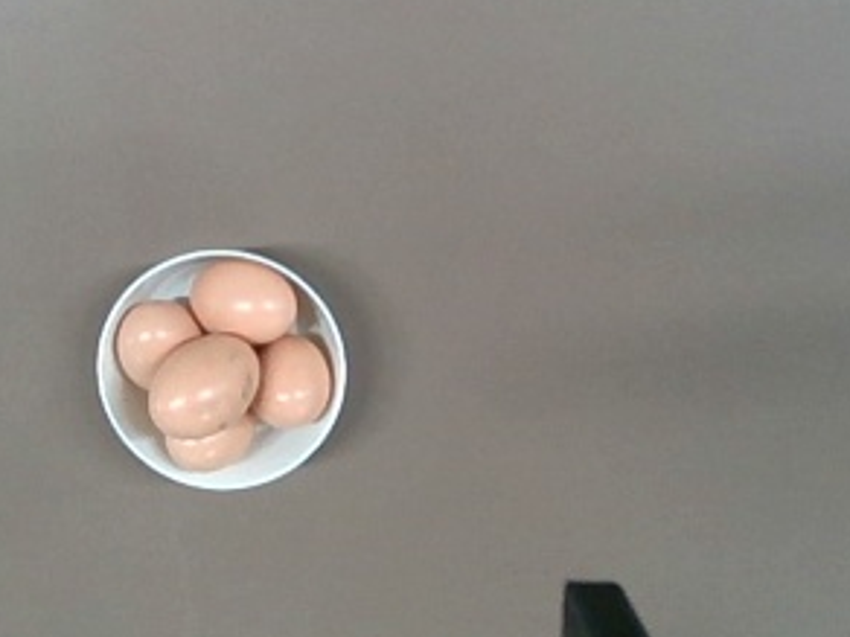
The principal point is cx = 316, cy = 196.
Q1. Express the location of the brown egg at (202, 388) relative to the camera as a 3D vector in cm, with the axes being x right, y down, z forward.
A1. (-5.1, 8.7, 51.1)

